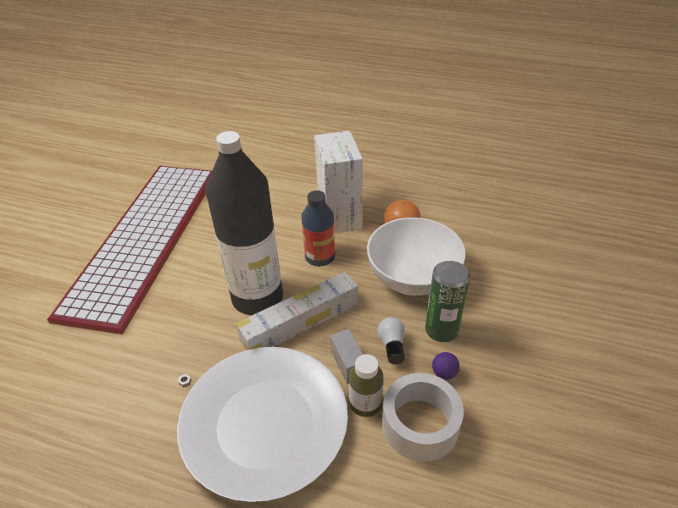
The bowl at column 412, row 253 vs the bulb at column 392, row 339, which is nearer the lens?
Answer: The bulb is in front.
Quick check: how far is the bowl at column 412, row 253 from the bottle at column 318, row 230 (centimetres)?
Answer: They're about 18.2 cm apart.
need distance the bulb at column 392, row 339 to the box at column 298, row 312
In centimetres, please.
Answer: roughly 14.9 cm
what is distance of the box at column 298, row 312 to the camera
In centimetres, please.
Answer: Roughly 85.6 cm.
What distance is there between the spot at column 43, row 398 and the spot at column 386, row 348 (centimetres)?
Answer: approx 50.6 cm
How far would I have to move to get from the spot at column 135, row 324 to the spot at column 148, row 140 in a straight line (centimetres)?
Answer: It comes to 56.2 cm.
